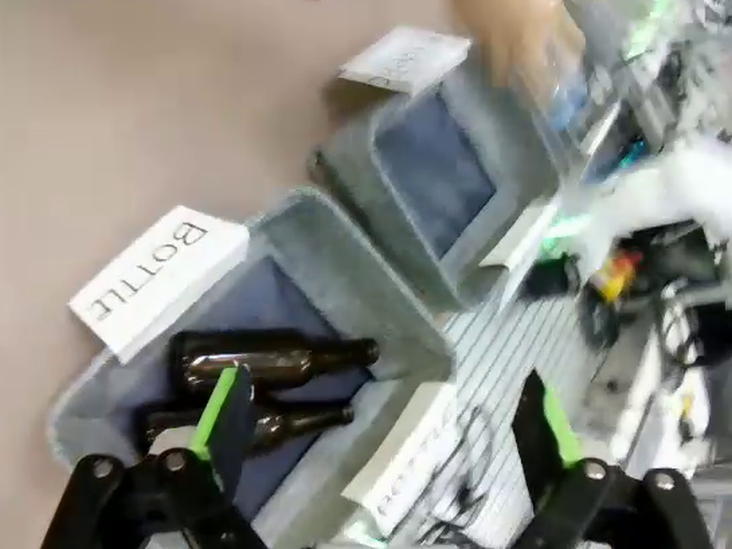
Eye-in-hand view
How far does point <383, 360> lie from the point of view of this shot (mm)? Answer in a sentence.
The range from the camera to point <383, 360> is 479 millimetres.
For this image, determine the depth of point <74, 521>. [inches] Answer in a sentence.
Along the camera's viewing axis, point <74, 521> is 3.1 inches out.
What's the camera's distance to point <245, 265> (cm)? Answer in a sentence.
The range from the camera to point <245, 265> is 43.9 centimetres.
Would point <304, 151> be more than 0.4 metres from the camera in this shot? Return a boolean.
True
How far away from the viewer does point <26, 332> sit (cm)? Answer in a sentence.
Relative to the camera, point <26, 332> sits at a depth of 32.0 centimetres.
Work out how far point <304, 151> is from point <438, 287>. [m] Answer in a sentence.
Point <304, 151> and point <438, 287> are 0.197 metres apart.
